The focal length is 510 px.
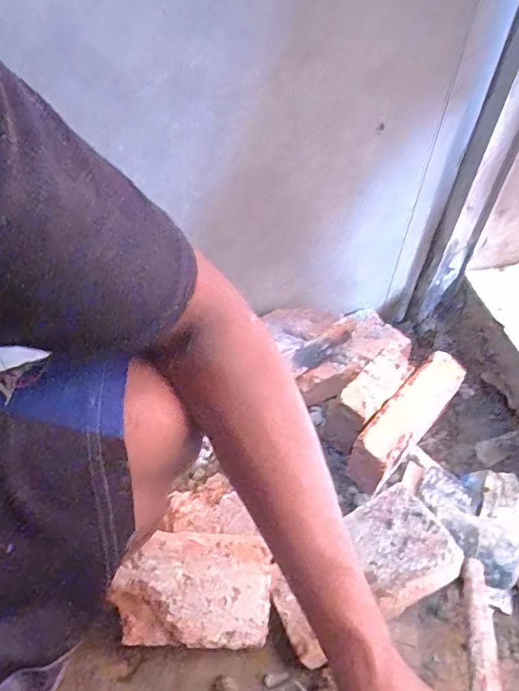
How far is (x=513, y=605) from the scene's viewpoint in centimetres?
58.6

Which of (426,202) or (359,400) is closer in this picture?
(359,400)

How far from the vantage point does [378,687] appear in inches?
10.52

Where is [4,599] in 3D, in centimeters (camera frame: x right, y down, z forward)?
(-15.7, 15.6, 31.5)

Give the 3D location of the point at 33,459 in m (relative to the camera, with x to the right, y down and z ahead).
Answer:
(-0.134, 0.067, 0.304)

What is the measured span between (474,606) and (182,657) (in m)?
0.300

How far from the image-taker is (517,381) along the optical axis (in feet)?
2.344

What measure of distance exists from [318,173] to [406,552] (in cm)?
43.6

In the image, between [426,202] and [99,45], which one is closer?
[99,45]

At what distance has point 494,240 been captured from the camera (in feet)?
2.511

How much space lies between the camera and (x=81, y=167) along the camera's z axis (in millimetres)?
229

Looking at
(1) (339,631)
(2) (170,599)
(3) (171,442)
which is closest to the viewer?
(1) (339,631)

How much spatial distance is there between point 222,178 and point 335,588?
20.16 inches

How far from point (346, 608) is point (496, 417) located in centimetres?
54.1

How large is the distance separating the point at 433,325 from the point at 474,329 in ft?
0.265

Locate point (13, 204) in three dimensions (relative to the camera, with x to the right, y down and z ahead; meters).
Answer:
(-0.099, -0.057, 0.206)

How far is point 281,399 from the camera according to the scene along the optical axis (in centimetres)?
31.0

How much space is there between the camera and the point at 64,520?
1.019ft

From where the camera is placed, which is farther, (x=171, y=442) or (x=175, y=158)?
(x=175, y=158)

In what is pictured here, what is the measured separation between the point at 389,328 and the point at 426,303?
0.290 ft

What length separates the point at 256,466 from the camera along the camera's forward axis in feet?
1.011

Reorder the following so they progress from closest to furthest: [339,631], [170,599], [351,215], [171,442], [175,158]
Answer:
[339,631]
[171,442]
[170,599]
[175,158]
[351,215]

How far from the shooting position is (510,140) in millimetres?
648
